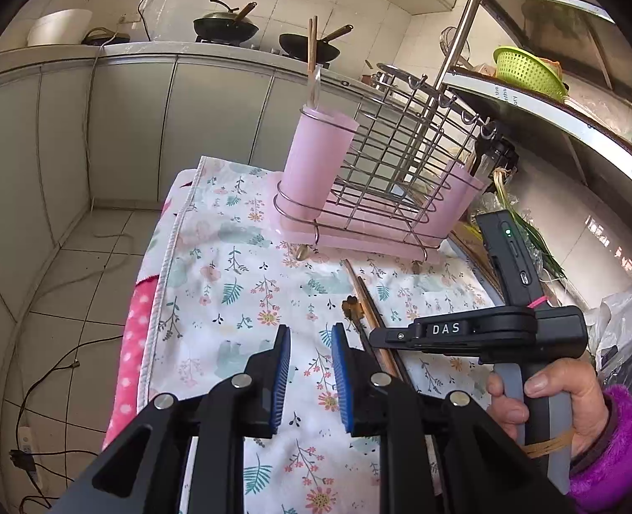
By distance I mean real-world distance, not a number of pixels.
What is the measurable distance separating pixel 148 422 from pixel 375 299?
275 mm

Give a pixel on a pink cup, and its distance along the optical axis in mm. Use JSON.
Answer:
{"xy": [314, 162], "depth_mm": 258}

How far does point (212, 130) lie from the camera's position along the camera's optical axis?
909 millimetres

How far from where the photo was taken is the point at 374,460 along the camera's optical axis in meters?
0.14

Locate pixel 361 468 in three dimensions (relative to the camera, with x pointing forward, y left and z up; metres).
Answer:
(0.133, -0.032, -0.147)

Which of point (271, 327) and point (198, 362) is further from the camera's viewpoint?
point (271, 327)

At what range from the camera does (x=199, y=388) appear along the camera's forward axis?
0.15 metres

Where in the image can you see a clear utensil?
(314, 89)

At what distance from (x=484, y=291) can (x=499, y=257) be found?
310mm

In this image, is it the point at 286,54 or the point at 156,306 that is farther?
the point at 286,54

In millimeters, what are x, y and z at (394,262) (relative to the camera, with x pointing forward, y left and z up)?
(382, -120, -7)

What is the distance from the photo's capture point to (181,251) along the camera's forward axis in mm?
241

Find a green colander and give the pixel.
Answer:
[527,72]

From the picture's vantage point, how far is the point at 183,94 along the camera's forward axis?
2.513 feet

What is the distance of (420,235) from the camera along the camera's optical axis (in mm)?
351

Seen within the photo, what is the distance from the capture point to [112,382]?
46.5cm

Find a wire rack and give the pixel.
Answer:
(397, 158)

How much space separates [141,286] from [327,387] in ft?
0.60

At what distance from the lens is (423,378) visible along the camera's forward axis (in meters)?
0.22

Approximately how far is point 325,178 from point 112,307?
2.559 feet

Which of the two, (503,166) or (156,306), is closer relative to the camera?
(156,306)
